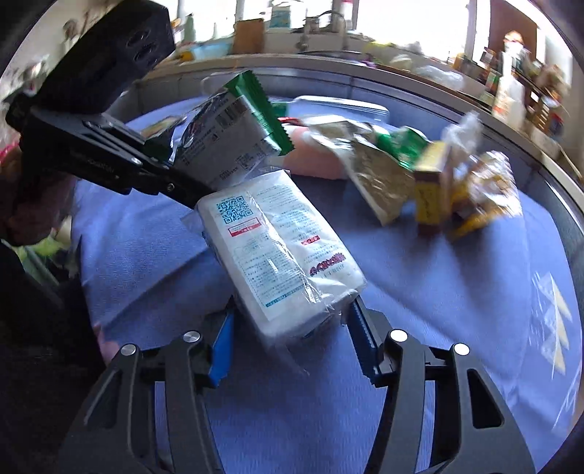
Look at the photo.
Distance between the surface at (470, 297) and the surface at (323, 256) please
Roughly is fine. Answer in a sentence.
The real-world distance between the surface at (470, 297) and the surface at (323, 256) is approximately 0.16m.
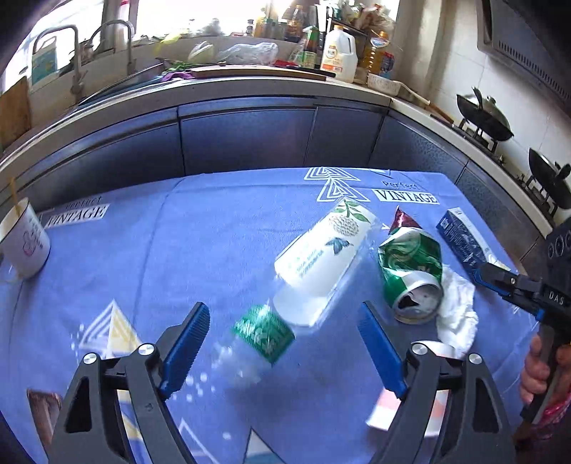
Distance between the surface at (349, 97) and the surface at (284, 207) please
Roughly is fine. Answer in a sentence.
The real-world distance between the surface at (349, 97) and the surface at (284, 207) is approximately 0.54m.
